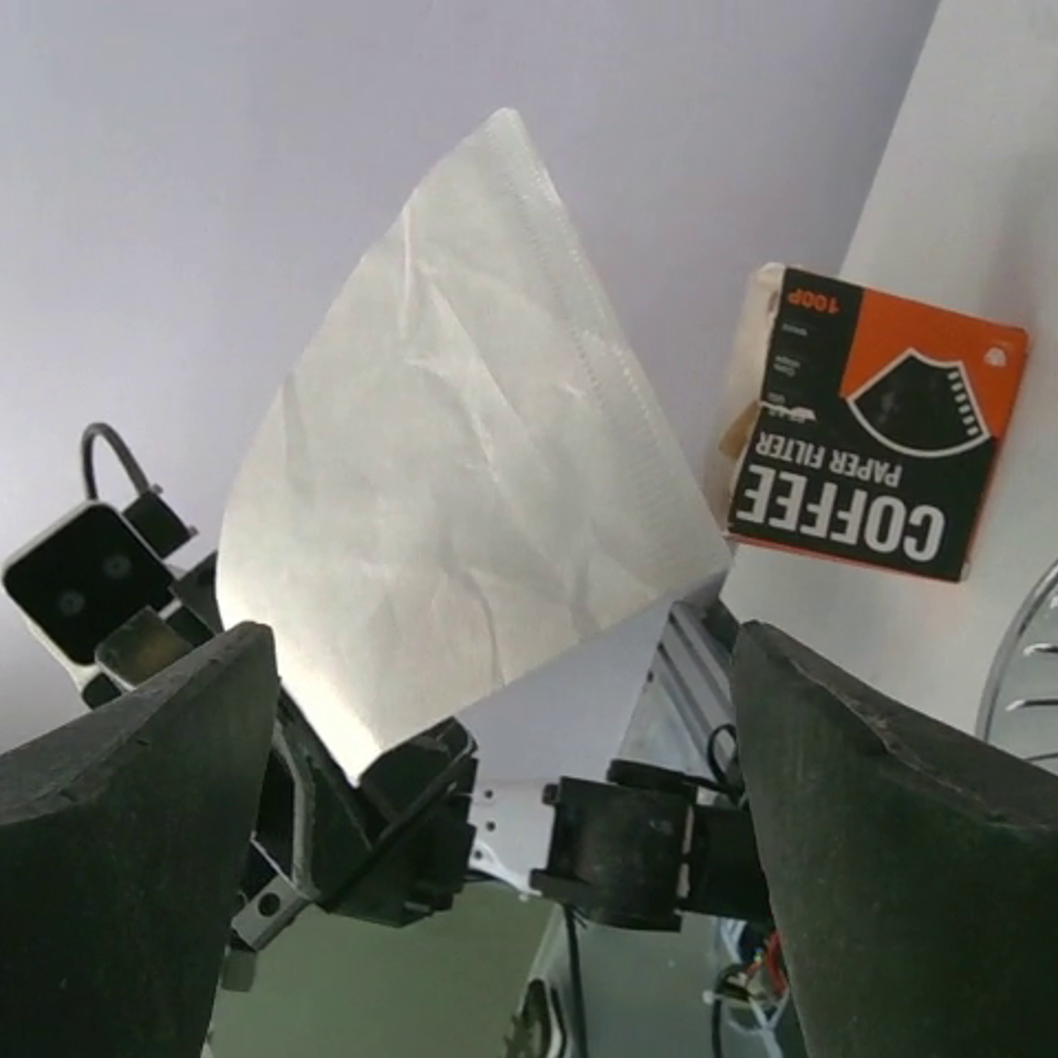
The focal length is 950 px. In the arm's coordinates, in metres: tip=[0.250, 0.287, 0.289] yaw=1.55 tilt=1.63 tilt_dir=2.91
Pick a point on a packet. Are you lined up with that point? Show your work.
Packet: pixel (884, 430)
Spot straight below the gripper: (506, 637)
Gap right in the image ≈ -0.089 m (as if seen from straight overhead; perspective puts the point's pixel right of the landing spot)
Gap up in the image ≈ 0.290 m
Image right, in the arm's axes = (cos(yaw), sin(yaw)) = (cos(1.55), sin(1.55)) = (0.021, 1.000)
Image up, in the arm's axes = (-sin(yaw), cos(yaw)) = (-1.000, 0.021)
Move = gap right × image right + gap up × image up = -0.089 × (0.021, 1.000) + 0.290 × (-1.000, 0.021) = (-0.292, -0.083) m
Goal = tip + move = (0.250, 0.287) + (-0.292, -0.083) = (-0.042, 0.204) m
Distance to move = √((-0.292)² + (-0.083)²) = 0.304 m
Lined up (within 0.02 m)? 0.304 ≥ 0.02, so no
